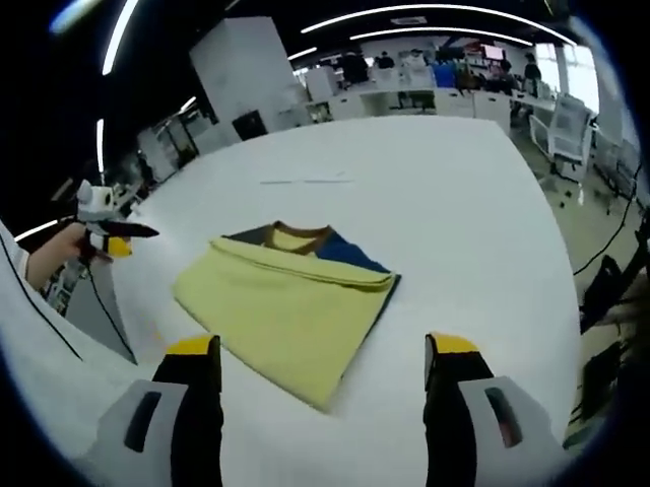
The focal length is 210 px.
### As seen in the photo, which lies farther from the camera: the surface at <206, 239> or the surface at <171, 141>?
That's the surface at <171, 141>.

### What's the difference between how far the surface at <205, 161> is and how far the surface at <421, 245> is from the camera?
That's about 109.1 centimeters.

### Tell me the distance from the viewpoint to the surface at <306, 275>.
I'd say 29.0 centimeters.

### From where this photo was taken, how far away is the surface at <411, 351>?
The depth is 18.6 centimeters.

